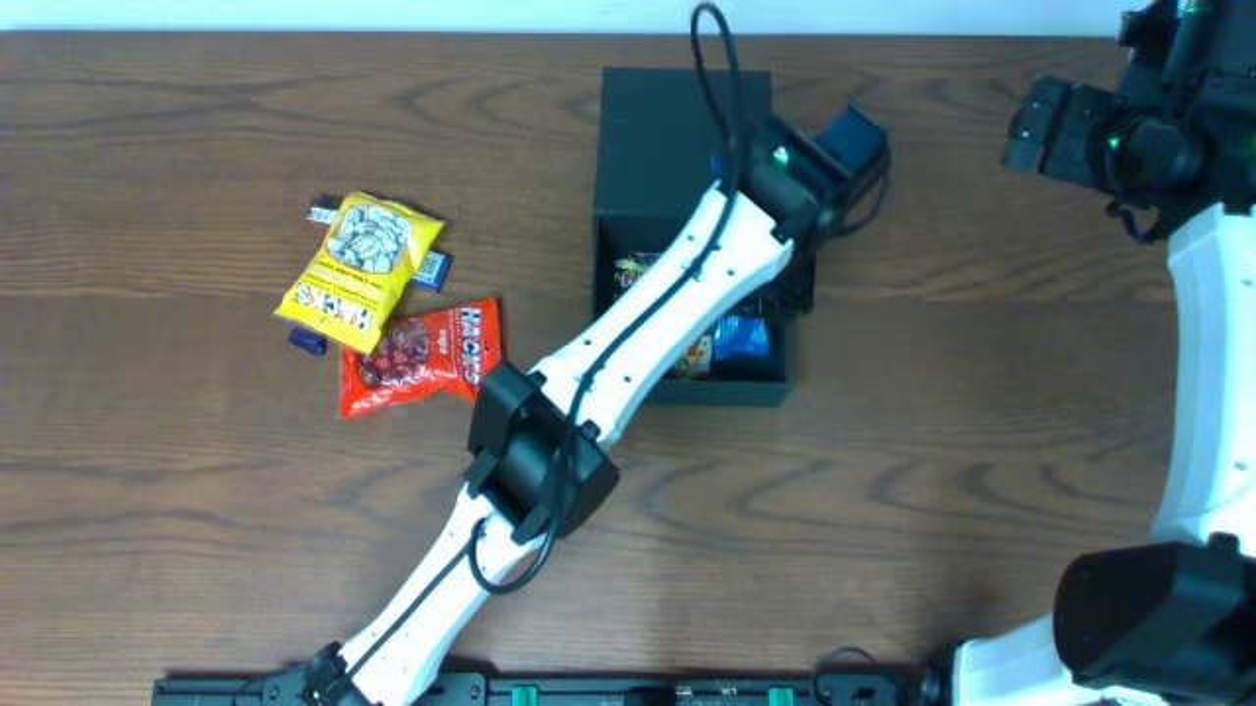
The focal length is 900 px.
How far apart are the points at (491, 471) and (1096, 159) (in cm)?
46.5
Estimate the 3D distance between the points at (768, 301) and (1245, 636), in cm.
39.3
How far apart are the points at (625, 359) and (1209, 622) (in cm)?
32.1
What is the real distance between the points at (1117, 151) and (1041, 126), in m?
0.07
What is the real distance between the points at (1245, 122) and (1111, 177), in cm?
13.6
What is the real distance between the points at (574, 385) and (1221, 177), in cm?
36.1
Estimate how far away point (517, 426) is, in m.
0.59
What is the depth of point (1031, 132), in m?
0.65
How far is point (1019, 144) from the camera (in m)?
0.66
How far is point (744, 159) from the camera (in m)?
0.57
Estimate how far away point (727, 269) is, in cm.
55.3
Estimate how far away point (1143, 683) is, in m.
0.46
